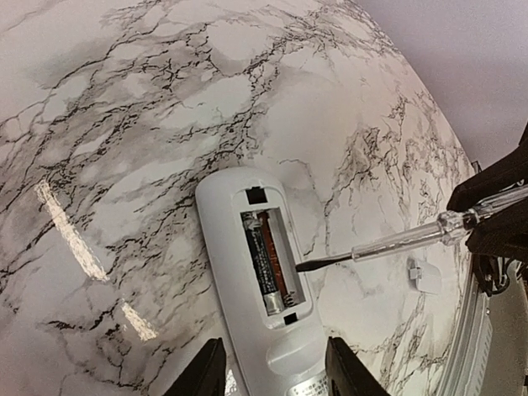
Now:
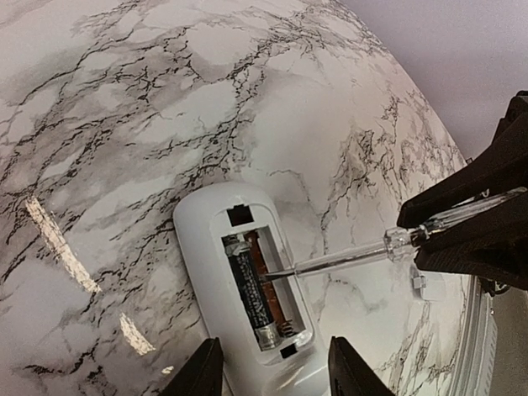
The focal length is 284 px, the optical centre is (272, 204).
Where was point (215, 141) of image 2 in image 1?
[231, 130]
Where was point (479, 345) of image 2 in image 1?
[473, 343]
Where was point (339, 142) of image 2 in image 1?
[345, 137]
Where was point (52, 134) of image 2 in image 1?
[84, 116]
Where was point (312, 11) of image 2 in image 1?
[326, 10]
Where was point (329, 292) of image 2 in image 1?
[328, 273]
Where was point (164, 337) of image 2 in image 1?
[177, 301]
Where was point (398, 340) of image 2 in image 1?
[392, 326]
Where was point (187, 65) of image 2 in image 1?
[207, 59]
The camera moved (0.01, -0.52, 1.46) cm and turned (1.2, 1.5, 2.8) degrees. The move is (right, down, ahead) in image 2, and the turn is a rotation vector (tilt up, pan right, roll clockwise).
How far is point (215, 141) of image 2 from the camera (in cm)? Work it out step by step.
In image 1: (231, 130)
Lens distortion: small
With the camera's turn undone = (231, 130) rotated by (-1.2, -1.5, -2.8) degrees = (220, 138)
Disparity in x = 220 − 215 = 5 px, too small to triangulate
Depth by eye ≈ 14.3 cm
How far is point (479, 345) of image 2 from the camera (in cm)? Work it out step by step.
In image 1: (473, 343)
Lens distortion: too large to triangulate
Depth by eye ≈ 24.1 cm
